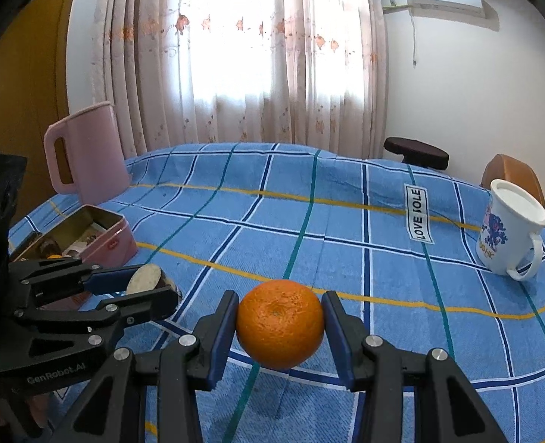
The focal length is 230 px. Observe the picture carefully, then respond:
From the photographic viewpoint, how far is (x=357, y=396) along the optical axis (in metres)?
0.106

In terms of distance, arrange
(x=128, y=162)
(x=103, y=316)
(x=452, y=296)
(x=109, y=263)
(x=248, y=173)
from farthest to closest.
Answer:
1. (x=128, y=162)
2. (x=248, y=173)
3. (x=109, y=263)
4. (x=452, y=296)
5. (x=103, y=316)

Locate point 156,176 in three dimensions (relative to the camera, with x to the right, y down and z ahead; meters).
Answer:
(-0.246, -0.099, 0.438)

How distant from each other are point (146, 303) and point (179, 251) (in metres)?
0.135

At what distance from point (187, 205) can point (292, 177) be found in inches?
6.65

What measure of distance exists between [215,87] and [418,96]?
193.8cm

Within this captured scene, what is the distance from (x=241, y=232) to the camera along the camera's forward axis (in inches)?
10.75

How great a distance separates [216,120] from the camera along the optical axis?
1.147 meters

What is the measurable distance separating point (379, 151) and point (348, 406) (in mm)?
2447

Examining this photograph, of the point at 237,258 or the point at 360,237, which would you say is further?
the point at 360,237

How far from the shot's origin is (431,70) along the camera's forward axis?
1.453 meters

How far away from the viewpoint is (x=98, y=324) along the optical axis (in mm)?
80

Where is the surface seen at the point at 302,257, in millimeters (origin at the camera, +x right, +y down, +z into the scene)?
(31, 36, 230)

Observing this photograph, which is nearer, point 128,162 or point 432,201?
point 432,201

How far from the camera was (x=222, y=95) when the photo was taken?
43.70 inches

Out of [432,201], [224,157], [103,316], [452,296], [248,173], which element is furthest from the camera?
[224,157]

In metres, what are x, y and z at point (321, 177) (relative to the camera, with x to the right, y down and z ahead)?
(0.071, -0.065, 0.329)

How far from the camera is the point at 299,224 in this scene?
282 mm

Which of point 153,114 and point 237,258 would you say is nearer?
point 237,258

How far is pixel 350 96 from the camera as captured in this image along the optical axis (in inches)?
66.58

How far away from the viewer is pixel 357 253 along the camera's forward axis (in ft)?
0.754

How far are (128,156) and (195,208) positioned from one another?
0.816m

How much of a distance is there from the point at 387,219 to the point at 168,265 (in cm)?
27.5
